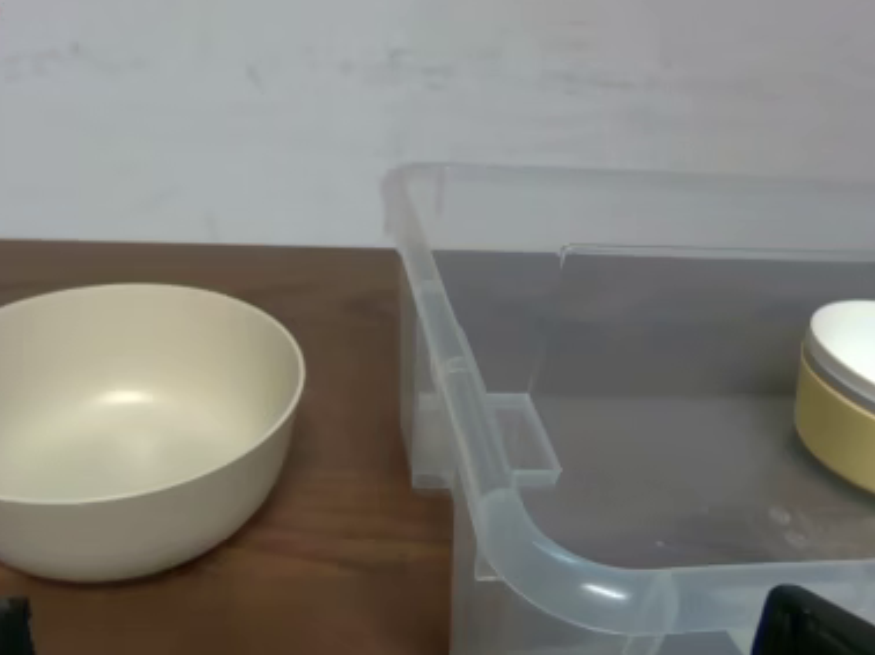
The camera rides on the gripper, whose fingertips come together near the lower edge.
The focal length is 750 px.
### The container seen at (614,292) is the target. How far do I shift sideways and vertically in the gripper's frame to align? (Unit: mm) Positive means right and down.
[122, 66]

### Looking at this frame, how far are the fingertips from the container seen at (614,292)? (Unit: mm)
328

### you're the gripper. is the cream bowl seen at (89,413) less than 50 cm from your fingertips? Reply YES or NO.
YES

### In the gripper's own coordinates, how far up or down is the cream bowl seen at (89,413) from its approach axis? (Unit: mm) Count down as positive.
113

